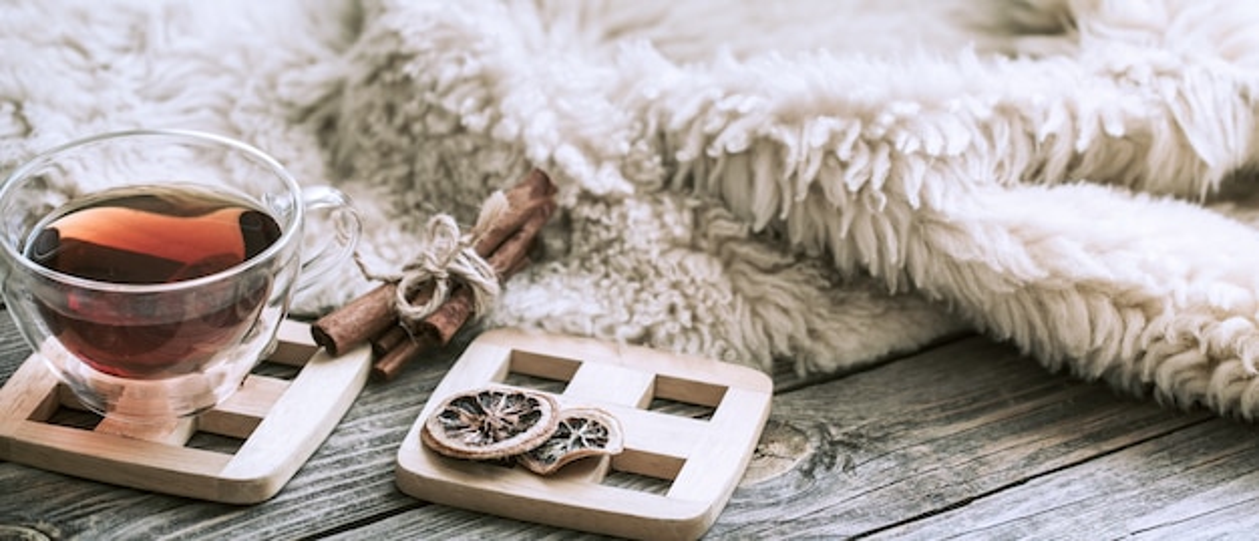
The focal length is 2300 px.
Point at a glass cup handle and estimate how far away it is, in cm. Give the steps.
Pixel: (338, 238)
Endpoints: (310, 288), (336, 190)
Span in the image = √((336 - 310)² + (288 - 190)²) = 101 px
Real span ≈ 2.9 cm
Depth = focal length · real span / span in the image = 2300 · 2.9 / 101 = 66.0 cm
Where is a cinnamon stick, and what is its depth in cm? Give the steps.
Pixel: (383, 296)
Endpoints: (320, 344), (554, 186)
Span in the image = √((554 - 320)² + (344 - 186)²) = 282 px
Real span ≈ 8.1 cm
Depth = focal length · real span / span in the image = 2300 · 8.1 / 282 = 66.1 cm
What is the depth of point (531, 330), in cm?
67.7
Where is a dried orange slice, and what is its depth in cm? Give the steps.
Pixel: (491, 423)
Endpoints: (421, 433), (556, 413)
Span in the image = √((556 - 421)² + (433 - 413)²) = 136 px
Real span ≈ 3.7 cm
Depth = focal length · real span / span in the image = 2300 · 3.7 / 136 = 62.6 cm
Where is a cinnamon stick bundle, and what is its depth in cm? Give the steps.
Pixel: (459, 300)
Endpoints: (332, 354), (554, 202)
Span in the image = √((554 - 332)² + (354 - 202)²) = 269 px
Real span ≈ 7.8 cm
Depth = focal length · real span / span in the image = 2300 · 7.8 / 269 = 66.7 cm
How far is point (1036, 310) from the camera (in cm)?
67.1
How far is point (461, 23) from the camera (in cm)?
71.7
